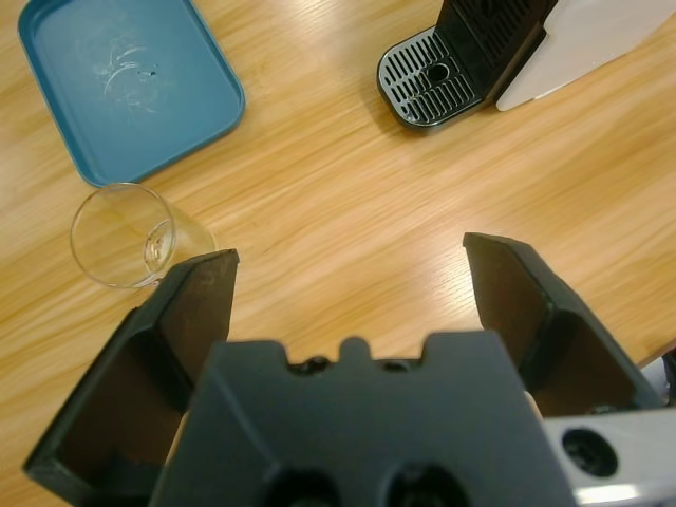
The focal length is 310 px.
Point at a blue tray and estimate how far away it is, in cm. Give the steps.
Pixel: (117, 80)
Edges: (48, 107), (208, 32)
Size in pixels = √((208 − 48)² + (107 − 32)²) = 177 px
Real size ≈ 17.1 cm
Depth = focal length × real size ÷ size in pixels = 310 × 17.1 ÷ 177 = 29.9 cm
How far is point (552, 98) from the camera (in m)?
0.31
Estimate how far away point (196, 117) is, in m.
0.30
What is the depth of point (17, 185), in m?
0.29
